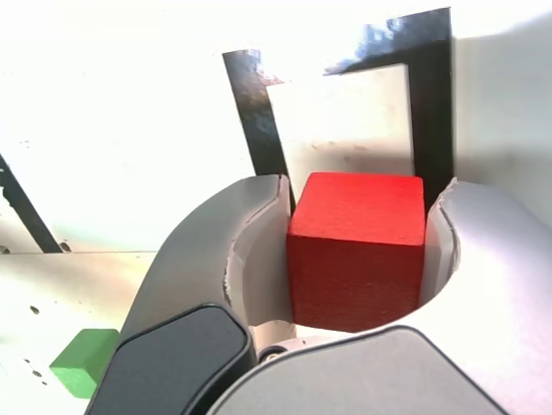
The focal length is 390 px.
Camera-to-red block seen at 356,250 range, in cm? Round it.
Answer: 11 cm
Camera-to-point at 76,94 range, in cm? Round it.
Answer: 21 cm
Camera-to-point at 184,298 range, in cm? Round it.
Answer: 8 cm
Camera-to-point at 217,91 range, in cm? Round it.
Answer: 19 cm
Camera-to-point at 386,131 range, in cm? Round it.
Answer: 18 cm
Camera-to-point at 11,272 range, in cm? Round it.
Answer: 32 cm
